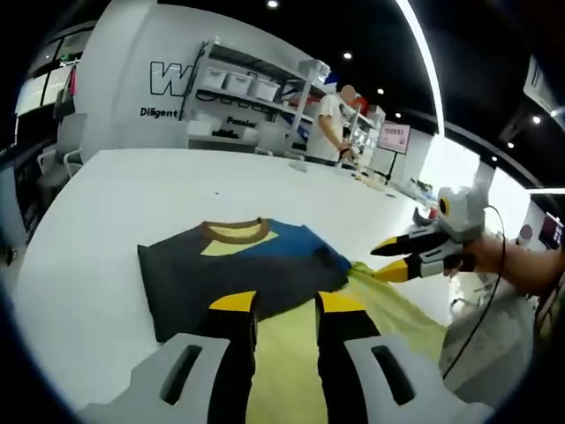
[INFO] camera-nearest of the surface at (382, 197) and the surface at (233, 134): The surface at (382, 197).
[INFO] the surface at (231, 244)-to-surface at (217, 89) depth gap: 1295 mm.
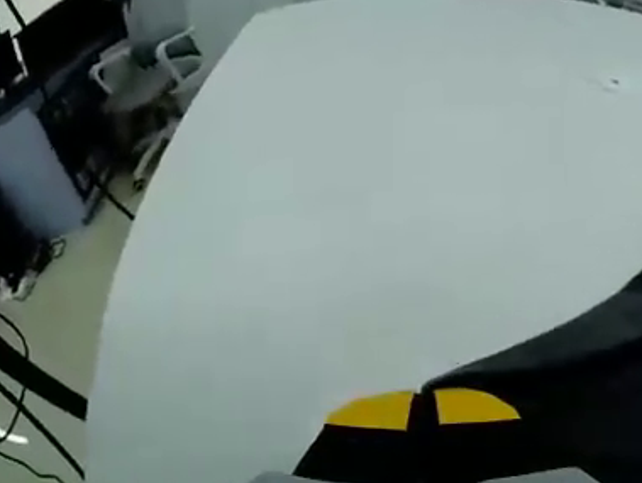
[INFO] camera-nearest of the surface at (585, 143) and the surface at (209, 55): The surface at (585, 143).
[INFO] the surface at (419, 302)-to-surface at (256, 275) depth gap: 31 mm.
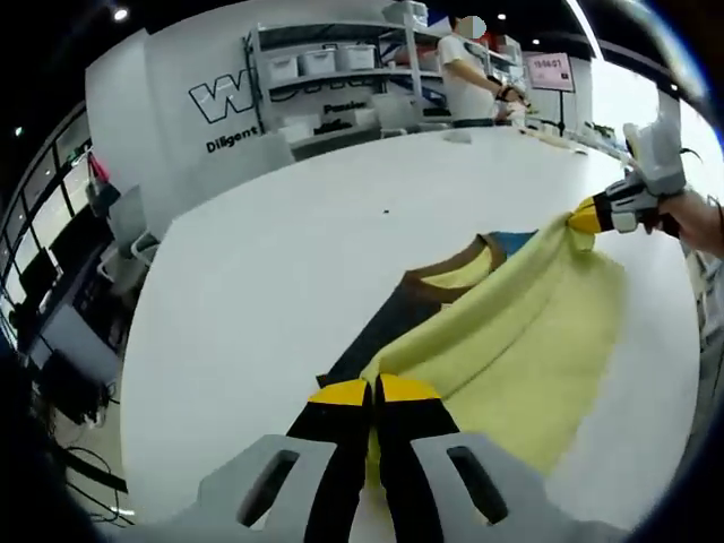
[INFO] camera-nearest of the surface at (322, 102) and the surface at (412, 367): The surface at (412, 367).
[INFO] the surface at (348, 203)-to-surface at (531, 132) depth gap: 606 mm.
